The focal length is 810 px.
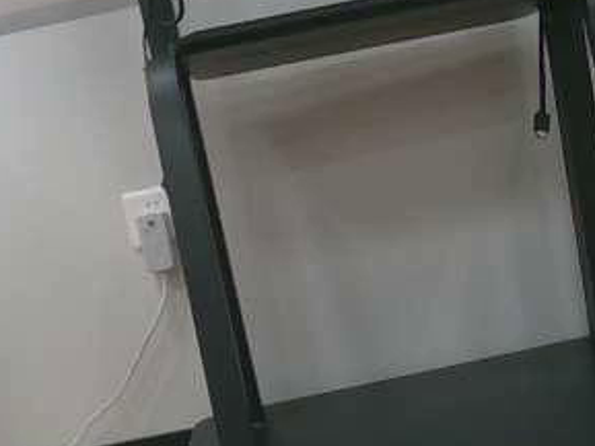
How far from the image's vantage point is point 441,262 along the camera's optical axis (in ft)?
4.014

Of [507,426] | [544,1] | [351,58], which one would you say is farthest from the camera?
[351,58]

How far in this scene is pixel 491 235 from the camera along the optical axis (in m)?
1.219

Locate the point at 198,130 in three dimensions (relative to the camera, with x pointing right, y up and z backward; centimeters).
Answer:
(-12.9, 12.0, -108.5)

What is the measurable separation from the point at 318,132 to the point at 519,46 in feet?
1.052

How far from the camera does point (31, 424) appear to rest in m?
1.252

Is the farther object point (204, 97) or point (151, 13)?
point (204, 97)

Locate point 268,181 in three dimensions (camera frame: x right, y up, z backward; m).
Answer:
(-0.042, 0.059, -1.216)

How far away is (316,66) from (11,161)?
0.469 meters

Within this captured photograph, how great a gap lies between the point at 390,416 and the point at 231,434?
23.9 cm

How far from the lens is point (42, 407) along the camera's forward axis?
1.249m

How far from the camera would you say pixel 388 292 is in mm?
1228

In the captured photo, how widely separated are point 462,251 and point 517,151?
0.561ft

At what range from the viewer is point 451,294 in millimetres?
1227

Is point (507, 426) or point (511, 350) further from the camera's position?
point (511, 350)

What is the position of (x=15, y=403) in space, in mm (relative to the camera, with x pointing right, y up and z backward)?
(-438, -283, -1249)

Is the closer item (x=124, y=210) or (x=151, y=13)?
(x=151, y=13)

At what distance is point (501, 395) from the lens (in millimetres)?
1022

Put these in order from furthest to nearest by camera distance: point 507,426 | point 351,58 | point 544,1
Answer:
point 351,58
point 544,1
point 507,426

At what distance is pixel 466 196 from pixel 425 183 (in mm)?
65

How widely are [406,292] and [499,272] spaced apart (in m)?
0.145

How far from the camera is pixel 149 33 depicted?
106.0 centimetres

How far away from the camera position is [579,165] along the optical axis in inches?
43.06
